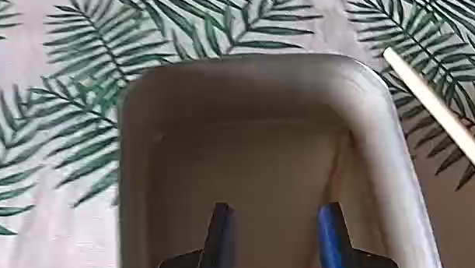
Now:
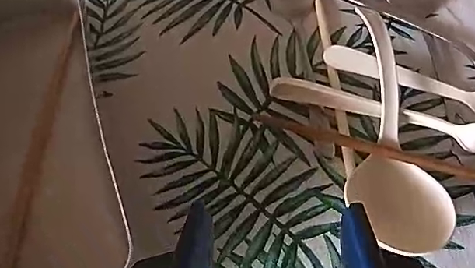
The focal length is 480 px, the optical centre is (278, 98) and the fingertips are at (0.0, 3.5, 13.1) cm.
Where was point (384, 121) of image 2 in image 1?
out of view
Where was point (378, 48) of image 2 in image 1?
out of view
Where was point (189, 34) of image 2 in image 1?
[464, 178]
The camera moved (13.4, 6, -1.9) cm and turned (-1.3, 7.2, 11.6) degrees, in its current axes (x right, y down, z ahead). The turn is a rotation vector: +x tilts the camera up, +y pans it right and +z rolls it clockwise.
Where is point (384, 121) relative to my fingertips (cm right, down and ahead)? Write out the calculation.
Same point in image 1: out of view, so can't triangulate
Depth by eye ~ 24.5 cm
Right of the camera = (x - centre x) * depth / focal length = (384 - 278) * 24.5 / 480 = 5.4 cm
Down from the camera = (y - centre y) * depth / focal length = (121 - 98) * 24.5 / 480 = 1.2 cm
Offset = (right, down, depth) - fingertips = (5.4, 1.2, 24.5) - (0.0, 3.5, 13.1) = (5.4, -2.3, 11.4) cm
Is that point where the fingertips would close? no
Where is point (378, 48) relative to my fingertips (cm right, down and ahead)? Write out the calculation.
Same point in image 1: out of view, so can't triangulate
Depth by eye ~ 26.2 cm
Right of the camera ~ 5.6 cm
Down from the camera ~ -2.8 cm
Offset = (right, down, depth) - fingertips = (5.6, -2.8, 26.2) - (0.0, 3.5, 13.1) = (5.6, -6.3, 13.1) cm
Is that point where the fingertips would close? no
